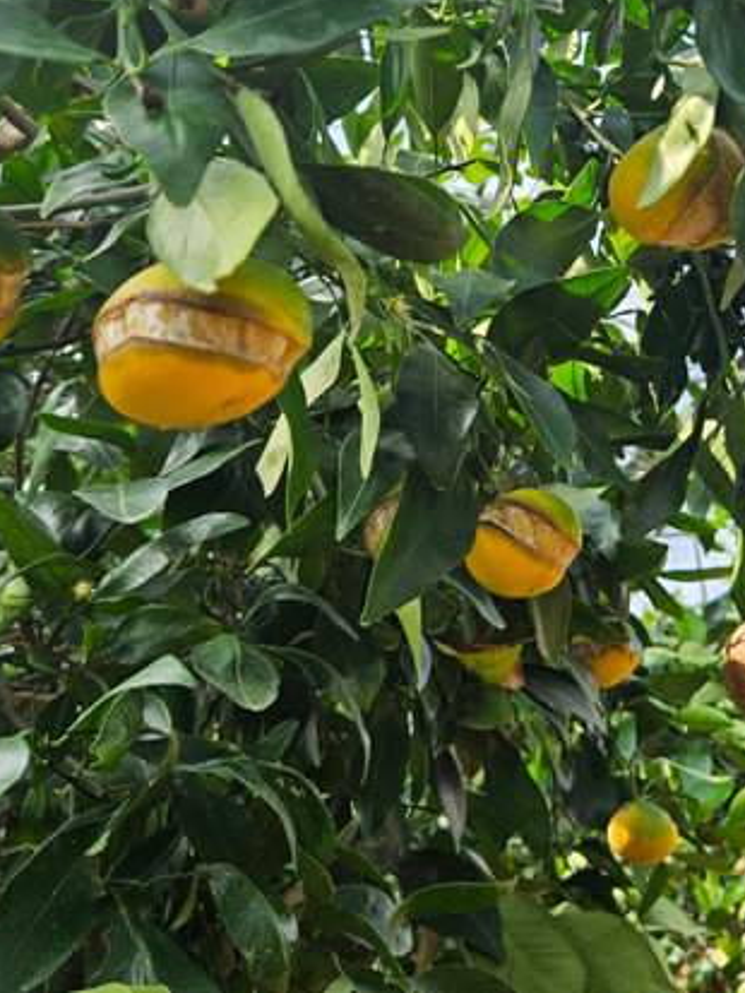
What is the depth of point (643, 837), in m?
0.958
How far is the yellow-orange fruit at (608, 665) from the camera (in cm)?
81.6
